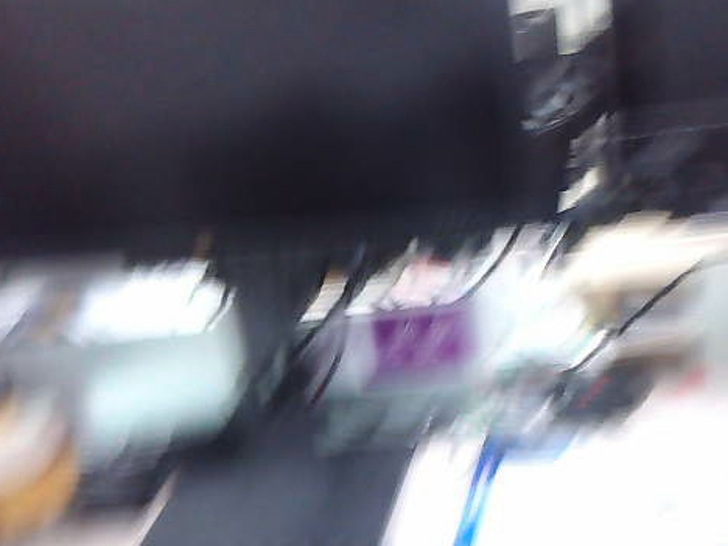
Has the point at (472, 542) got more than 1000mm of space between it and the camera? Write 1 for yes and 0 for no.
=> 0
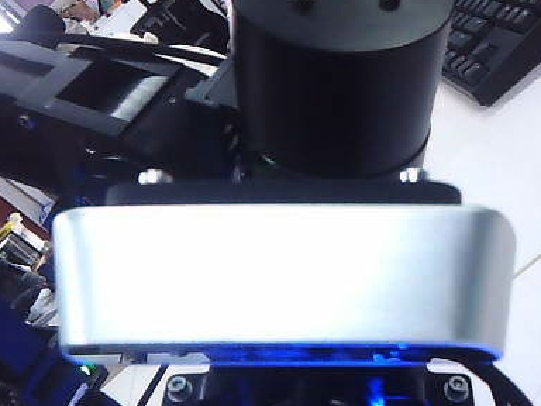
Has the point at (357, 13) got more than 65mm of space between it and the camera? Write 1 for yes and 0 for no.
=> 1
